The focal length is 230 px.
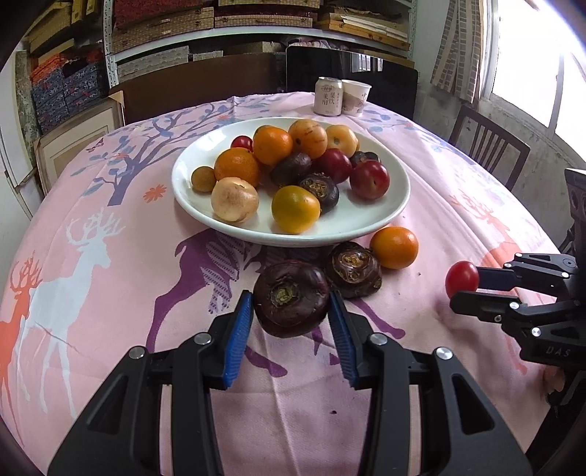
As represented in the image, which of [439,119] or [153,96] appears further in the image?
[439,119]

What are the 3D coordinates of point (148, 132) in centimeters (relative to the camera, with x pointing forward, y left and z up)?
(38.8, 31.4, 24.3)

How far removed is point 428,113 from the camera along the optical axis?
4.029 ft

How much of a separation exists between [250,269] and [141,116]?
1187 millimetres

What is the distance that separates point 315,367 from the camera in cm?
12.2

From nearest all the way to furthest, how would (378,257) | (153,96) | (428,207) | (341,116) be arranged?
(378,257), (428,207), (341,116), (153,96)

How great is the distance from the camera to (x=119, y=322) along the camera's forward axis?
0.13 metres

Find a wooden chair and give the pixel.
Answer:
[487,150]

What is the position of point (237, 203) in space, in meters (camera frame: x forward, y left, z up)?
(0.169, 0.040, 0.029)

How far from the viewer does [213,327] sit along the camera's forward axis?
90mm

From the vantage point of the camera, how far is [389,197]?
0.697 ft

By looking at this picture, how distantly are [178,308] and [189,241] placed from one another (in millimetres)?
65

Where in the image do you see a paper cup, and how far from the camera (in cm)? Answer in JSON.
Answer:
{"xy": [356, 97], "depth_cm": 42.8}

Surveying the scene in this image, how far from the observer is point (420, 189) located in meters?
0.26

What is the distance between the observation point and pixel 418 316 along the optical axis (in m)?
0.14

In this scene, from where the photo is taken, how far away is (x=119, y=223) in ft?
0.64

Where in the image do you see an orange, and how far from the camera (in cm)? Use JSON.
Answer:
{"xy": [394, 247], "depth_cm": 15.5}

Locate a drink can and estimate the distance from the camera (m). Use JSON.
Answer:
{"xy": [328, 95], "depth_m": 0.417}

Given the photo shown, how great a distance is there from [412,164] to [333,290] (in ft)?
0.96

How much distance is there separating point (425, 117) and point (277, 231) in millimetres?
1748

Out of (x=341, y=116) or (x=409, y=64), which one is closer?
(x=341, y=116)

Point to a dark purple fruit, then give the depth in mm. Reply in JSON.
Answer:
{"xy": [291, 297], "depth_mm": 111}

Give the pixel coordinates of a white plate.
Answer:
[366,227]
